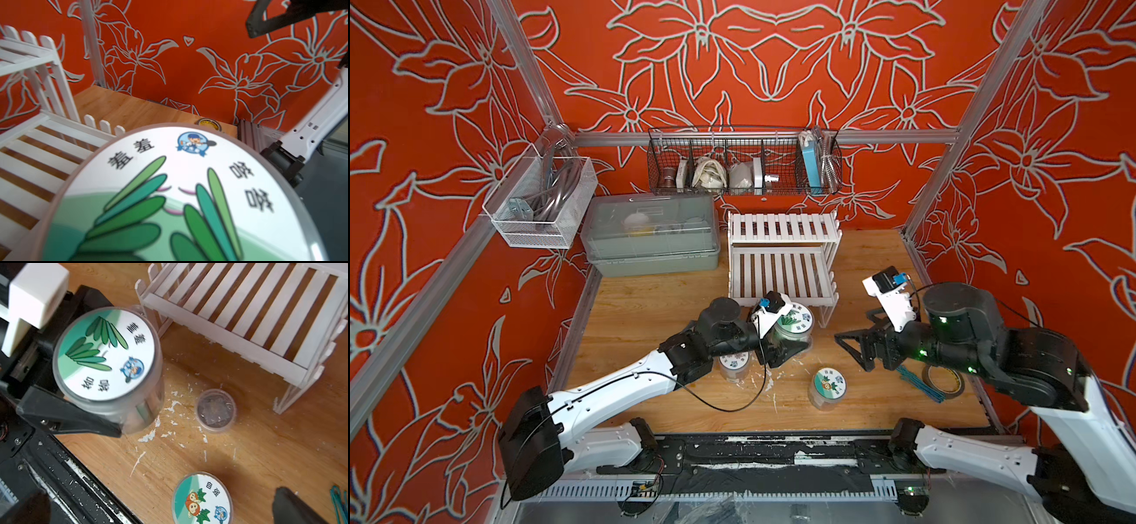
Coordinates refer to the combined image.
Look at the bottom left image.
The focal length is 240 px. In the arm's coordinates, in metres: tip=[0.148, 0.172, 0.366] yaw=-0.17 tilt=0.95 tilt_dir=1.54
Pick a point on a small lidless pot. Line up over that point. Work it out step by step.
Small lidless pot: at (216, 410)
Where the gripper would land: (196, 498)
Offset right in the image ≈ 0.039 m
Offset up in the image ≈ 0.122 m
Image right, in the arm's axes = (cos(yaw), sin(yaw)) = (cos(-0.17), sin(-0.17)) = (0.986, -0.169)
Image up, in the arm's axes = (-sin(yaw), cos(yaw)) = (0.169, 0.986)
Move = offset right · image right + offset up · image up = 0.039 · (0.986, -0.169) + 0.122 · (0.169, 0.986) = (0.059, 0.114) m
New position = tip + move = (0.148, 0.172) + (0.059, 0.114) = (0.207, 0.286) m
Length of the move = √(0.059² + 0.114²) = 0.128 m
Already lined up (within 0.02 m)? 0.128 ≥ 0.02, so no
